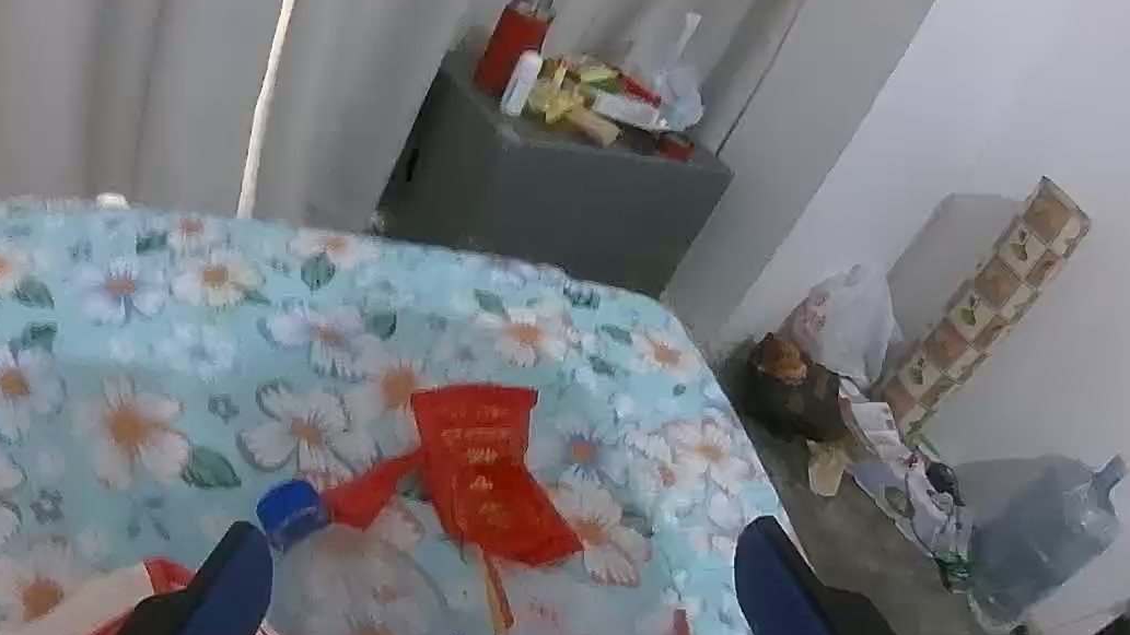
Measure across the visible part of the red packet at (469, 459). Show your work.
Actual size ≈ 8.2 cm
Edges: (452, 537), (486, 383)
Apparent size = sqrt((486 - 452)^2 + (537 - 383)^2) = 158 px
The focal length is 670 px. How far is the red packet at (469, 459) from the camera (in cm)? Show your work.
Distance = focal length * actual size / apparent size = 670 * 8.2 / 158 = 34.8 cm
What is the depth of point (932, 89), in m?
1.10
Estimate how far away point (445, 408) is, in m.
0.35
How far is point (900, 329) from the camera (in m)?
1.51
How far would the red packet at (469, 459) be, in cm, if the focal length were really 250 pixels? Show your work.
Distance = focal length * actual size / apparent size = 250 * 8.2 / 158 = 13.0 cm
